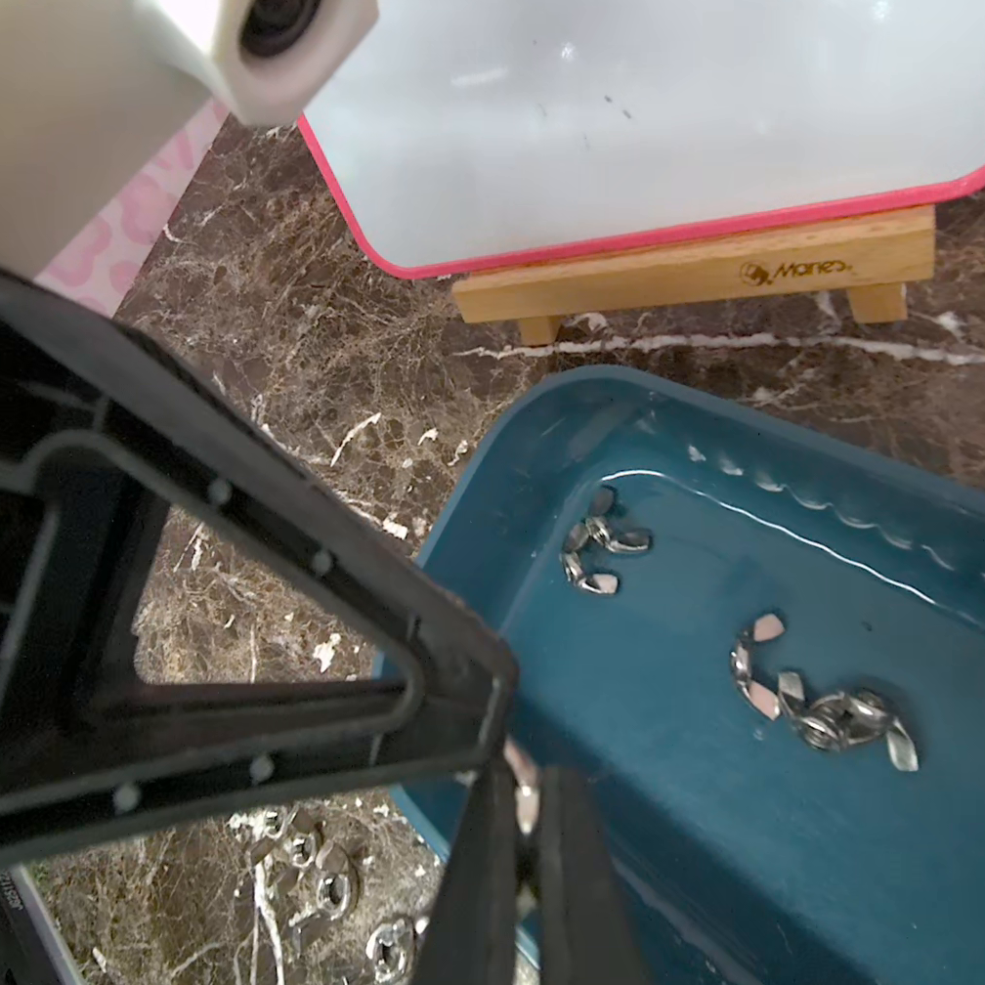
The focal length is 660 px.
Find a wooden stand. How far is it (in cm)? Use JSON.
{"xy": [863, 254], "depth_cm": 22.3}
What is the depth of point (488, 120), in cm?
26.6
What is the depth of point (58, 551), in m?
0.082
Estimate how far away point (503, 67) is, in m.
0.251
